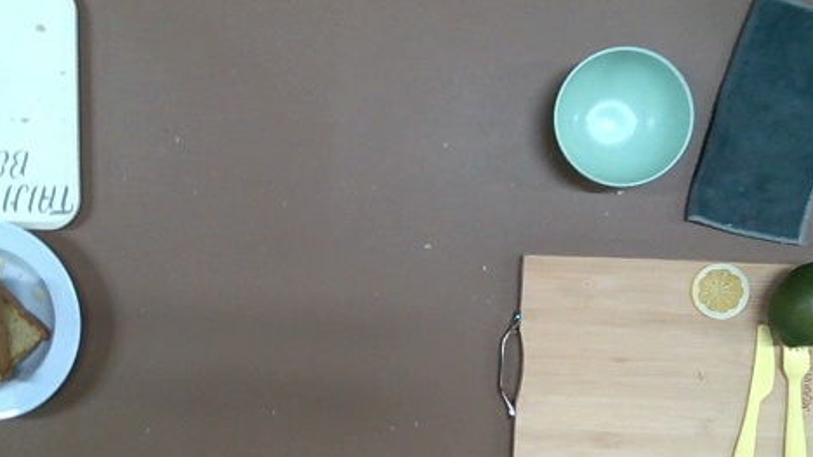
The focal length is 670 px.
I'm curious how wide the lemon slice located at 721,289 is. A rough figure will do. About 6 centimetres
Along the viewing direction, how far away is the round plate located at 4,249? A rough figure will do. About 72 centimetres
Depth estimate for the lemon slice located at 721,289, please. A rough figure will do. About 69 centimetres
